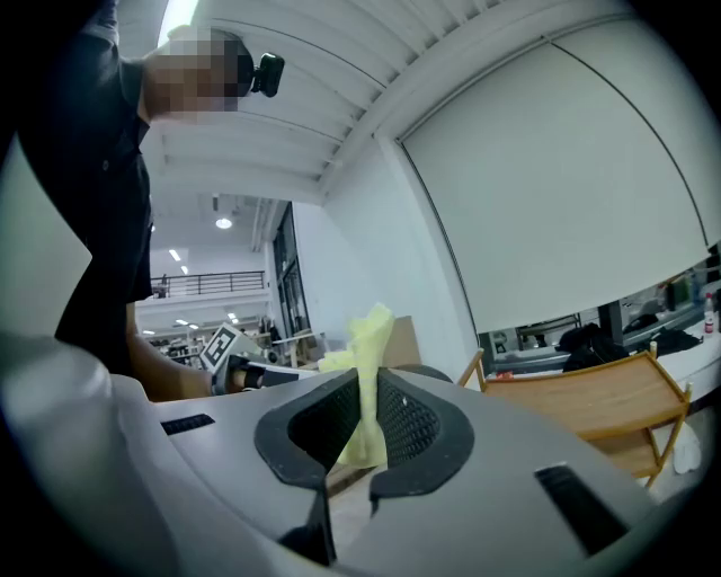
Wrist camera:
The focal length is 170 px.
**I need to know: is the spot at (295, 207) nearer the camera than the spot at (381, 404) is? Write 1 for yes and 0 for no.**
0

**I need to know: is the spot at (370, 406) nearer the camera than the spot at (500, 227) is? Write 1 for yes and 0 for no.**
1

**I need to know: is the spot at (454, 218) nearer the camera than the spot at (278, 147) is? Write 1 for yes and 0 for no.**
1

